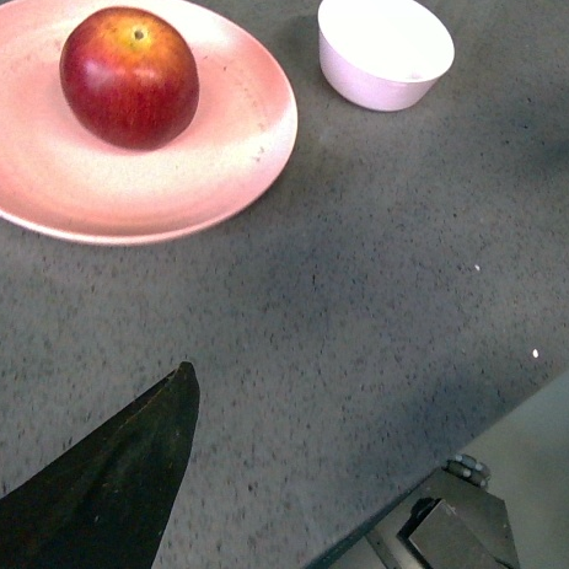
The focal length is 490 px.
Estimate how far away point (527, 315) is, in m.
0.346
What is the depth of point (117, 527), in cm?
7.3
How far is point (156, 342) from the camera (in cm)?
27.0
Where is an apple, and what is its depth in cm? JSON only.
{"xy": [128, 76], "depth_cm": 27.2}
